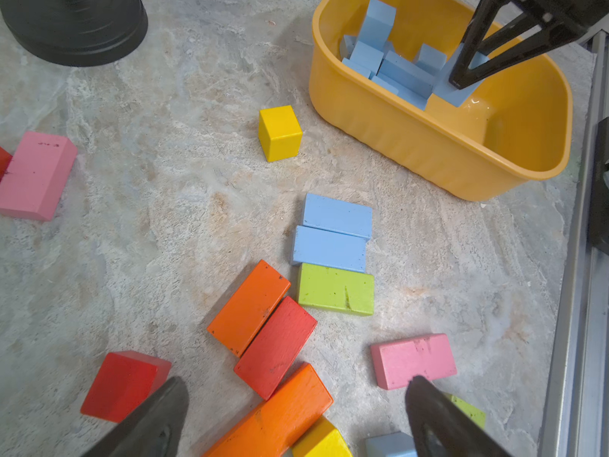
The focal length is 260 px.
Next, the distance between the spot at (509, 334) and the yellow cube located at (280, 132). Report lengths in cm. approx. 25.4 cm
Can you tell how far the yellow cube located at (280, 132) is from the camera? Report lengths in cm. approx. 20.8 cm
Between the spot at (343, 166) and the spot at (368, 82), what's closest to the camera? the spot at (368, 82)
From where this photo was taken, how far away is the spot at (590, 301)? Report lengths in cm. approx. 25.1 cm
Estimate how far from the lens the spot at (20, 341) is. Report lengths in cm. approx. 15.1 cm
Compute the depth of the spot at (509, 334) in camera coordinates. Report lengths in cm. approx. 22.4 cm
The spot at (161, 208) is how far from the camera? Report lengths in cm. approx. 19.6 cm
